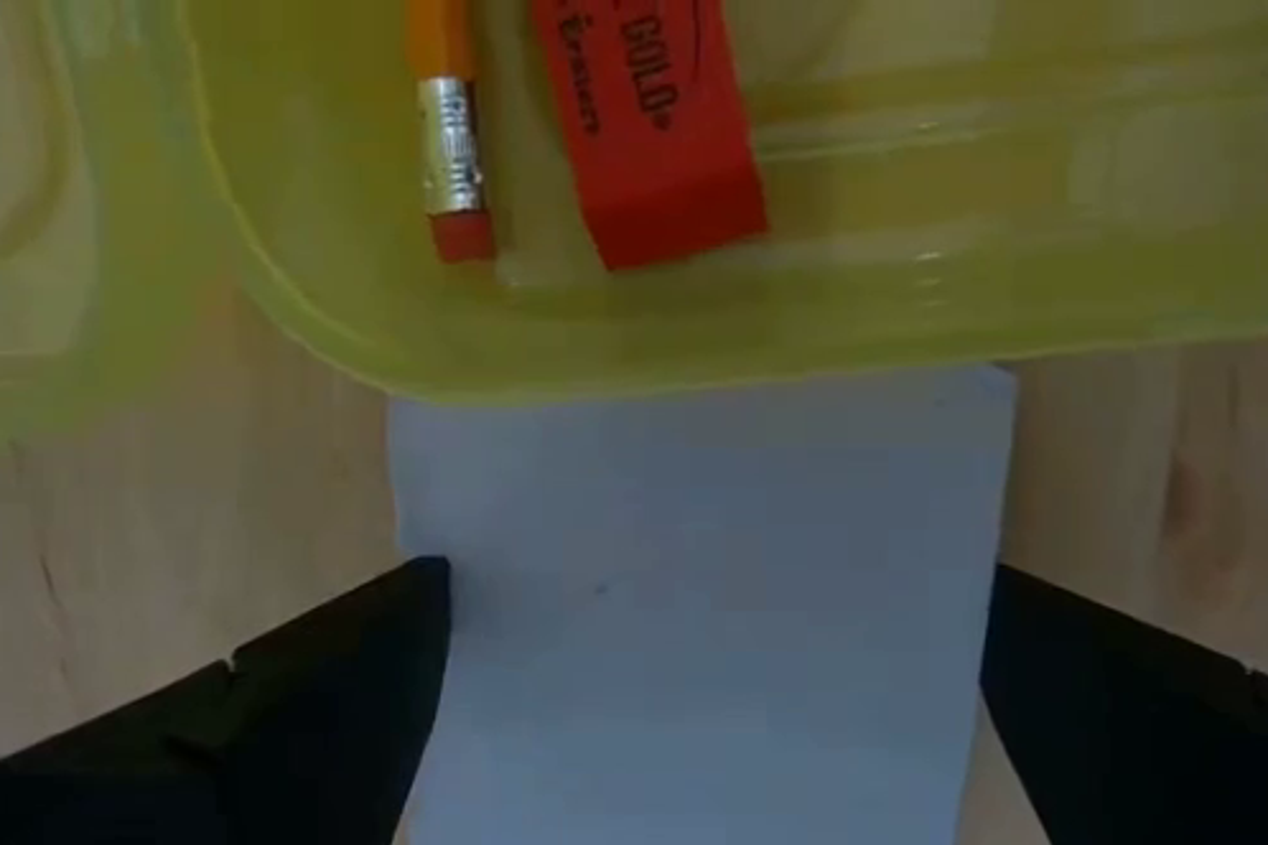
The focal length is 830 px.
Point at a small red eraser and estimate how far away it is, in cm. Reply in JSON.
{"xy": [635, 52], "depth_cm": 8.5}
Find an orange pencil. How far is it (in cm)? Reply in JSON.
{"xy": [444, 100], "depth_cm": 8.9}
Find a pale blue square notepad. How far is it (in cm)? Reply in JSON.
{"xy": [721, 545], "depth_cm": 10.5}
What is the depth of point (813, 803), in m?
0.112
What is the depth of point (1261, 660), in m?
0.106
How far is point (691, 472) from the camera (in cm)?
10.2
